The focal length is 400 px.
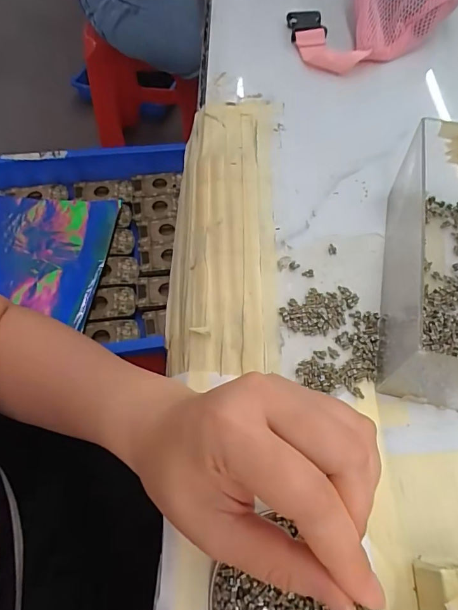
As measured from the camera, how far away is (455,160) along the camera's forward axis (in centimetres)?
28.9

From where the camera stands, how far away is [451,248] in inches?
11.93

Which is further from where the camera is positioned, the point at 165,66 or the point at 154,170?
the point at 165,66

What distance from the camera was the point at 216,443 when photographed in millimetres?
145

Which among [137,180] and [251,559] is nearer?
[251,559]

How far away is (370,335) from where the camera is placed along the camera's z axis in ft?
0.877

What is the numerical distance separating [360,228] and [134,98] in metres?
1.049

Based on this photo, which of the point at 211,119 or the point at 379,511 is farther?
the point at 211,119

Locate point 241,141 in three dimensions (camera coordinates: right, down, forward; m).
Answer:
(0.012, -0.144, 0.356)

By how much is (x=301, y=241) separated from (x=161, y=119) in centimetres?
132.9

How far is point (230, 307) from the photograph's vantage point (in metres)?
0.273

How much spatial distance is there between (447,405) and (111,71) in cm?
114.2

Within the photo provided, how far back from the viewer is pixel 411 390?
0.241 metres

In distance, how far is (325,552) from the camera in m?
0.131

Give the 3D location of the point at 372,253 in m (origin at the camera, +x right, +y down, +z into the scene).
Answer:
(0.111, -0.040, 0.305)

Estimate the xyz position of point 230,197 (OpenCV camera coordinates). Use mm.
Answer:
(2, -86, 319)

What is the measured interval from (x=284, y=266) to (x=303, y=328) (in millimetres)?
54

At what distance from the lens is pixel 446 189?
312 mm

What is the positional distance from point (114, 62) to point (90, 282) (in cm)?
69.6

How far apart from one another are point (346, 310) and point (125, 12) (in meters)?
0.880

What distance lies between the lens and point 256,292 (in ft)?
0.928

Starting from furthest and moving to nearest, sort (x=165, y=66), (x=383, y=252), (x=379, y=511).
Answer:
(x=165, y=66) > (x=383, y=252) > (x=379, y=511)

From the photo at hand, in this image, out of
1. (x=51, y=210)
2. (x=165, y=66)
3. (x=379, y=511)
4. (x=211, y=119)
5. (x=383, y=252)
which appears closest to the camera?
(x=379, y=511)
